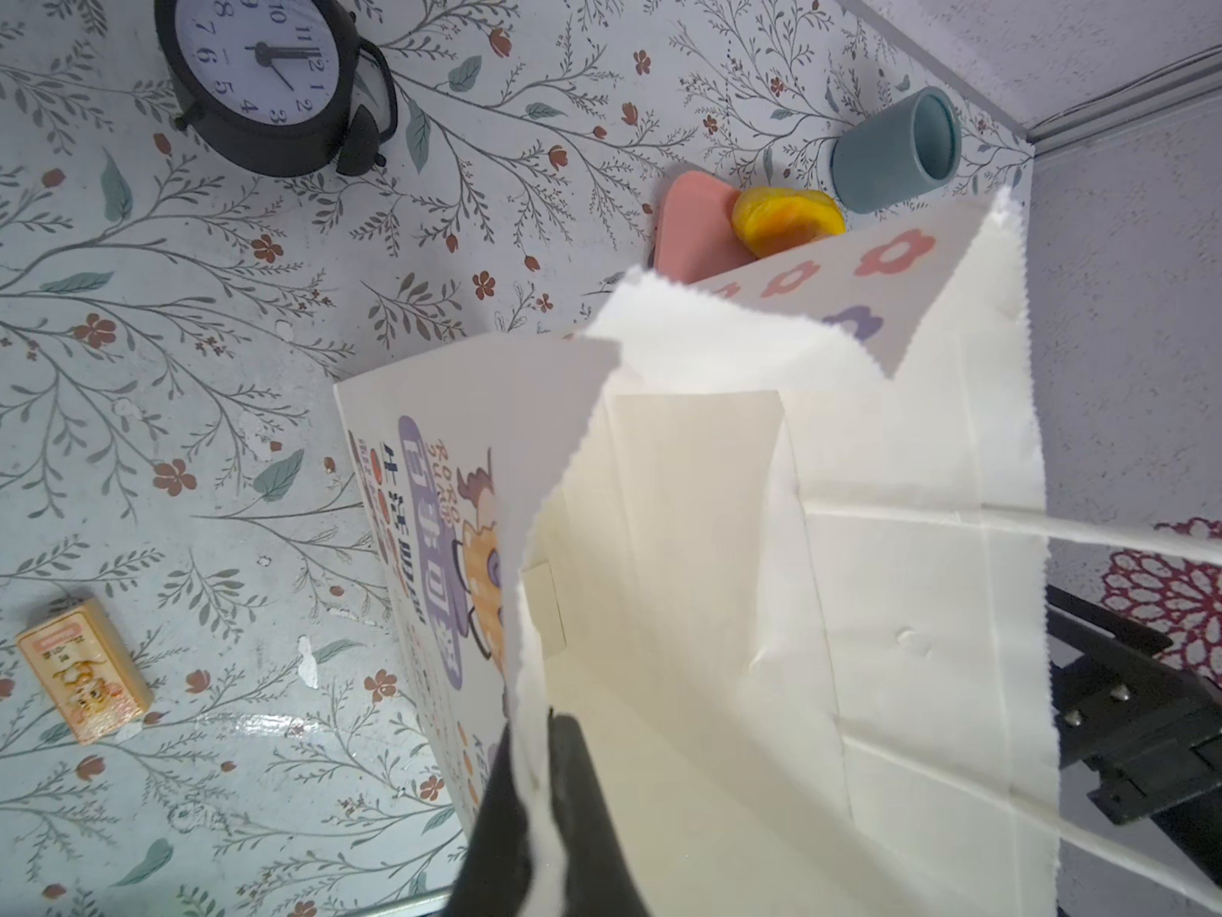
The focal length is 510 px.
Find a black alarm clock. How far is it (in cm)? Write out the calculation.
Pixel: (262, 71)
Opposite edges: (176, 89), (394, 89)
Apparent size = 394 − 176 = 218 px
Actual size ≈ 11.8 cm
Distance from the camera = focal length × actual size / apparent size = 510 × 11.8 / 218 = 27.6 cm
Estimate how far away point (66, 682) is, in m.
0.244
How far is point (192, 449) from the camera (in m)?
0.275
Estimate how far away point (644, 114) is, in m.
0.393
